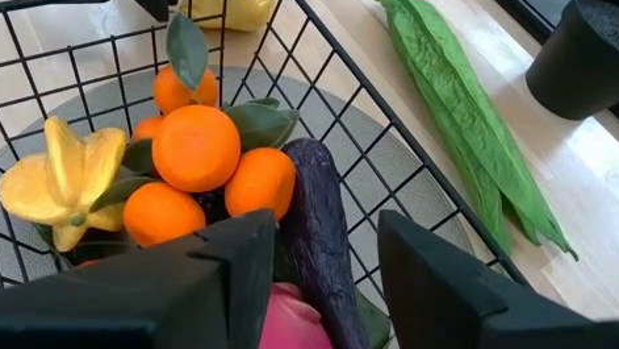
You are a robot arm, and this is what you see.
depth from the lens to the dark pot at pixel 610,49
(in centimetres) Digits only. 39.9
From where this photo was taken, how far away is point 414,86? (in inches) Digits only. 17.4
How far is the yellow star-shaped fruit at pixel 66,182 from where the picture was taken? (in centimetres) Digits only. 20.9
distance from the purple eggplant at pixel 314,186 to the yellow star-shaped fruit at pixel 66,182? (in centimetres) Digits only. 12.8
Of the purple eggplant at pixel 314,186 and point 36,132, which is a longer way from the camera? point 36,132
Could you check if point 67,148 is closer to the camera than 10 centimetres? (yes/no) no
